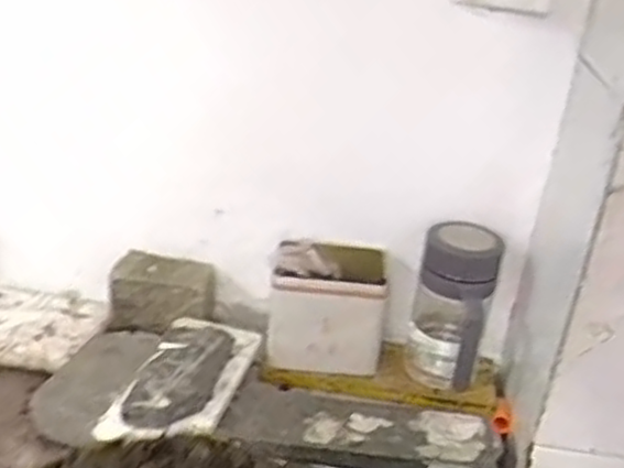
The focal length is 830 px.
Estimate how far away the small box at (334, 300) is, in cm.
85.3
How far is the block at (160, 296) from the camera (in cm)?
90.1
